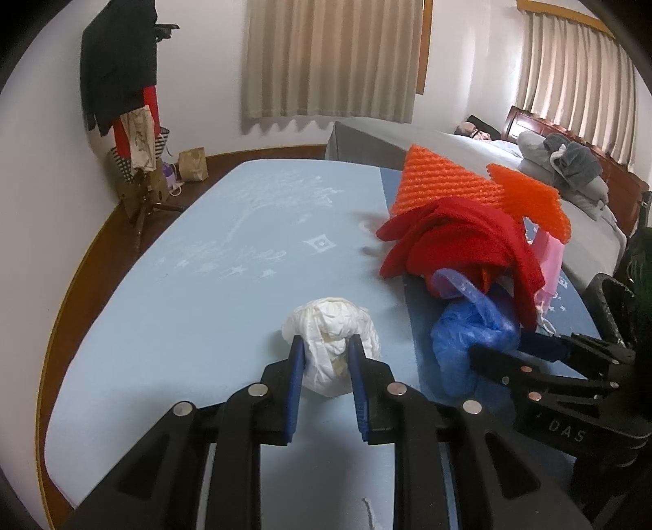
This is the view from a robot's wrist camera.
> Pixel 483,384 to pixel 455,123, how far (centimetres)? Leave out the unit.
314.5
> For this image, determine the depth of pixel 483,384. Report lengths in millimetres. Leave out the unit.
130
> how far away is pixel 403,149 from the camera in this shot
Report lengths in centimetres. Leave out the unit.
96.6
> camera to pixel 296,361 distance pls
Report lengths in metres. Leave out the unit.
0.095
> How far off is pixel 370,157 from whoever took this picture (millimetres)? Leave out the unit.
1214
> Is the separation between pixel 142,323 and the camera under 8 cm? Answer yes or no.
no
